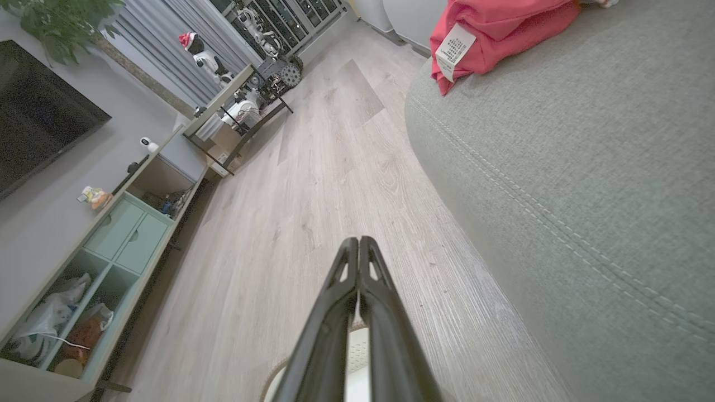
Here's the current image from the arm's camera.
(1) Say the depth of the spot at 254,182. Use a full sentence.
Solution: Relative to the camera, the spot at 254,182 sits at a depth of 1.83 metres.
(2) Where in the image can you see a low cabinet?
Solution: 112,240
